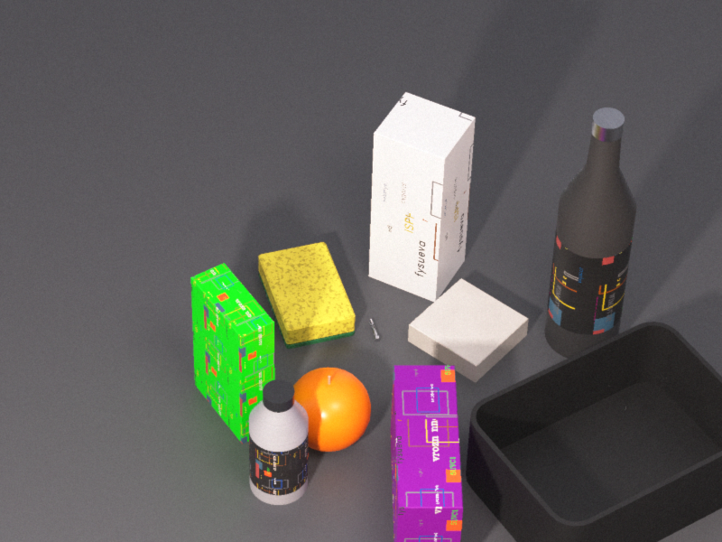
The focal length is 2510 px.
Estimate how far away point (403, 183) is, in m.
2.519
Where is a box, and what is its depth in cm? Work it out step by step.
Position in the image: (425, 455)
Edge pixels: (391, 455), (459, 452)
Span in the image = sqrt((459 - 391)**2 + (455 - 452)**2) = 68 px
Real span ~ 6.6 cm
Distance = focal length * real span / span in the image = 2510 * 6.6 / 68 = 243.6 cm
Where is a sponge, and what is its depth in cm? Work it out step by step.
Position in the image: (306, 295)
Edge pixels: (272, 308), (341, 281)
Span in the image = sqrt((341 - 272)**2 + (308 - 281)**2) = 74 px
Real span ~ 7.8 cm
Distance = focal length * real span / span in the image = 2510 * 7.8 / 74 = 264.6 cm
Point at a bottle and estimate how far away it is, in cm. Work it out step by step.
Position in the image: (591, 246)
Edge pixels: (555, 229), (632, 237)
Span in the image = sqrt((632 - 555)**2 + (237 - 229)**2) = 77 px
Real span ~ 7.5 cm
Distance = focal length * real span / span in the image = 2510 * 7.5 / 77 = 244.5 cm
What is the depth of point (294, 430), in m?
2.359
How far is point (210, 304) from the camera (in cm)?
239.8
